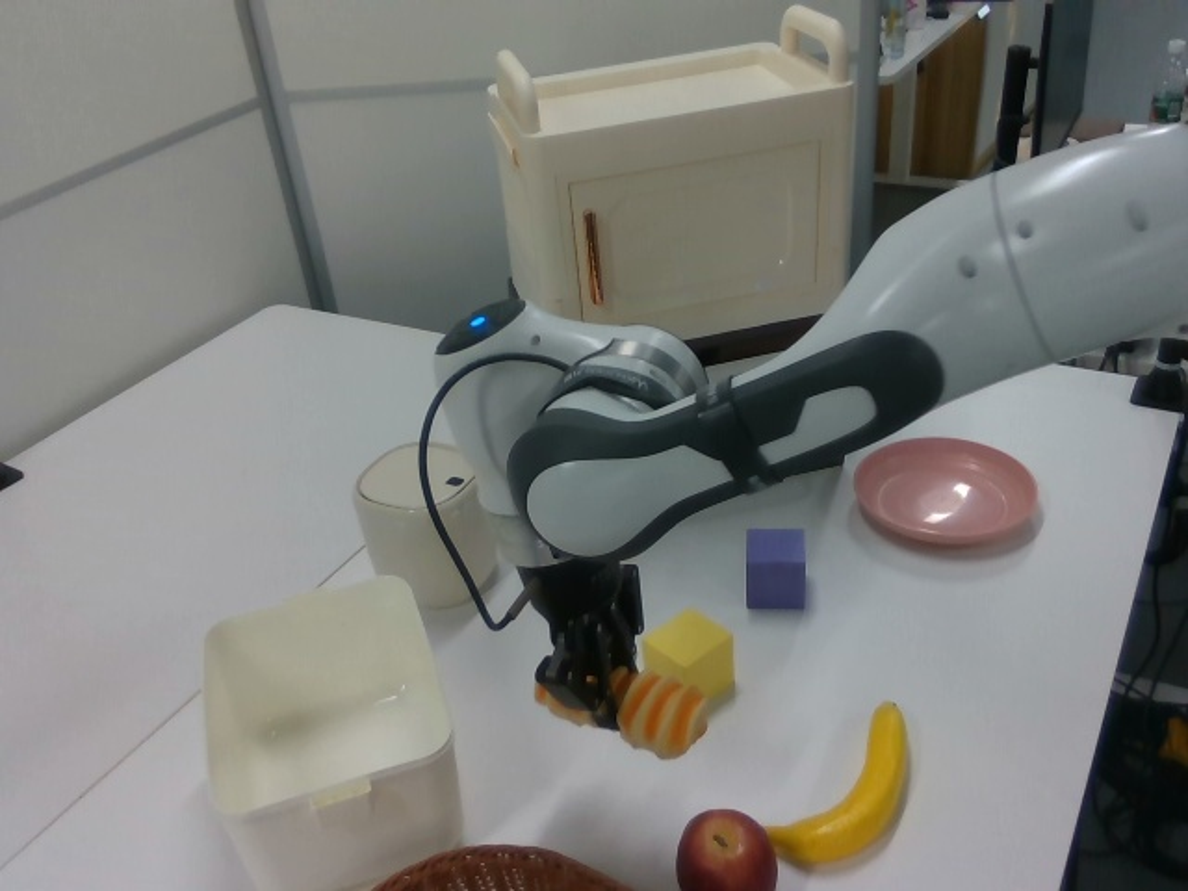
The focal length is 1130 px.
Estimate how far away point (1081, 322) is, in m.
0.579
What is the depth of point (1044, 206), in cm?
57.1
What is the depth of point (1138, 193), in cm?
55.2
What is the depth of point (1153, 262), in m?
0.554
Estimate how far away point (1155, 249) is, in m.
0.552
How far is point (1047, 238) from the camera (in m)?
0.568
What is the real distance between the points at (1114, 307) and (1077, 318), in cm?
1.8
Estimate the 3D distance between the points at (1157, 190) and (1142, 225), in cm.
1.8
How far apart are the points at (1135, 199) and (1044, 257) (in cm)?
4.8
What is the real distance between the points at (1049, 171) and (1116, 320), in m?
0.083
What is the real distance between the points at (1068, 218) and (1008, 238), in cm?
2.9
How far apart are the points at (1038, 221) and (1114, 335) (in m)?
0.075
